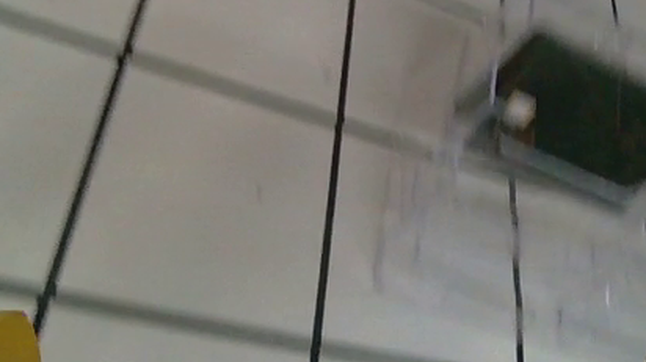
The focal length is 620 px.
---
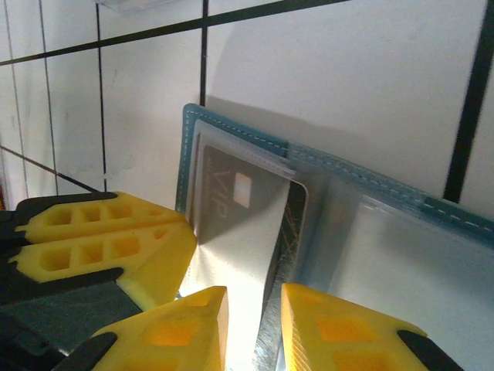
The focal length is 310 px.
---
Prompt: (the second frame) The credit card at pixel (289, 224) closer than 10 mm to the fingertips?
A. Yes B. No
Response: B.

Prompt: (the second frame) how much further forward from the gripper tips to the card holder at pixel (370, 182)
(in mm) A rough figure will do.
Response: 15 mm

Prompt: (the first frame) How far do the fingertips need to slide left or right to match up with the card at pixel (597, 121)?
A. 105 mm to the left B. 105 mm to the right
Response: B.

